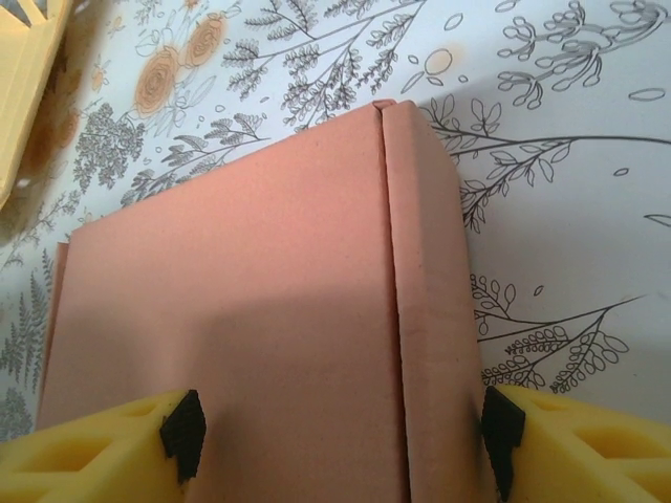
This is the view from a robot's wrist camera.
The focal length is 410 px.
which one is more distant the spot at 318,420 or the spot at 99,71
The spot at 99,71
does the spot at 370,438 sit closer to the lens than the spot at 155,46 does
Yes
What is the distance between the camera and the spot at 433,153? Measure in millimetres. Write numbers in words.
Ninety-eight millimetres
